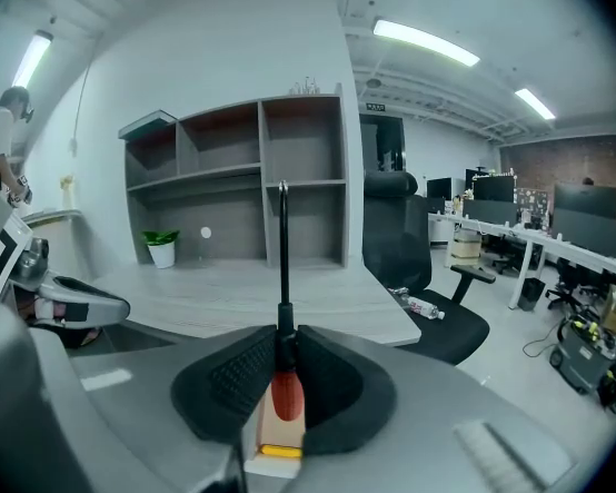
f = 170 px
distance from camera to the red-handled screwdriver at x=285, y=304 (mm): 108
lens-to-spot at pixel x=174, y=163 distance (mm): 545
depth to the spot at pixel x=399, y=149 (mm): 2802
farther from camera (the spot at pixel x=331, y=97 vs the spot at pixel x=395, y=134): spot at pixel x=395, y=134
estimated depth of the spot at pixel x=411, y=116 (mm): 2570
